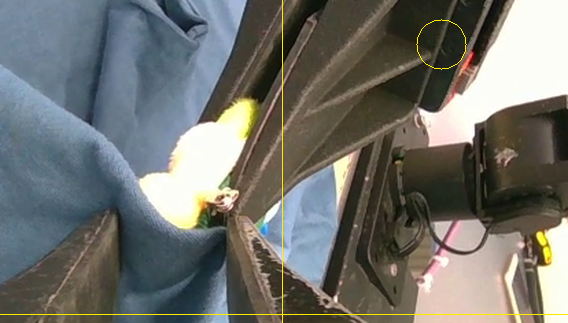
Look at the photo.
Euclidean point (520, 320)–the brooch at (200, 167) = 82 centimetres
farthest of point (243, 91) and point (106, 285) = point (243, 91)
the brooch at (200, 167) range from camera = 15 centimetres
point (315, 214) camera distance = 39 centimetres
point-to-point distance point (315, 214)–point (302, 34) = 25 centimetres
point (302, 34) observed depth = 15 centimetres
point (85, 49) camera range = 24 centimetres
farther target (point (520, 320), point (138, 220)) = point (520, 320)
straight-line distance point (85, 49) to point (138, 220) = 13 centimetres
